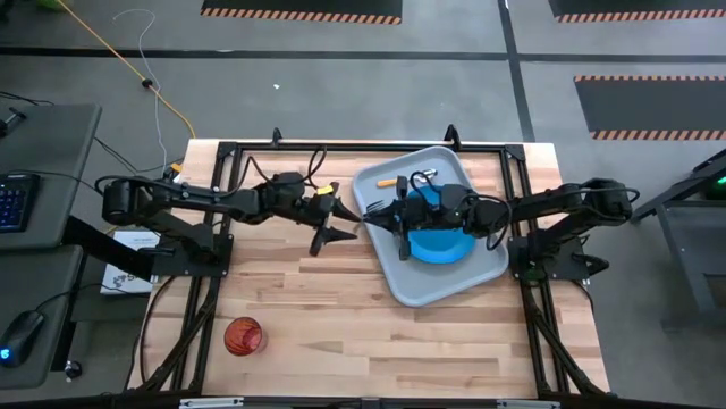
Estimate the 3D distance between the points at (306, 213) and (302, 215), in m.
0.01
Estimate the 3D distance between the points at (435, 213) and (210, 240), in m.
0.57
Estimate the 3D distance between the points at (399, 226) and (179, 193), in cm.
44.9
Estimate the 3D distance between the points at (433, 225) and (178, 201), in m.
0.52
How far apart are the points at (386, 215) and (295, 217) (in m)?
0.21
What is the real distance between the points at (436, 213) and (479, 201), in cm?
10.0
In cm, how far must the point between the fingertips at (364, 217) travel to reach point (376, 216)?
2.5
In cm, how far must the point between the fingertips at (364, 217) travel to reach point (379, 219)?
3.5
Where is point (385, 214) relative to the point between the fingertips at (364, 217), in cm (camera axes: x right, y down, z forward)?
4.5, -0.8, -0.6
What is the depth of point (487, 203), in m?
0.77
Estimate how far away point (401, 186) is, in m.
0.79
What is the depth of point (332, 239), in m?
0.86
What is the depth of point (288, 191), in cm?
75.0
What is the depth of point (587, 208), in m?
0.67
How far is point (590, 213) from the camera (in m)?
0.67
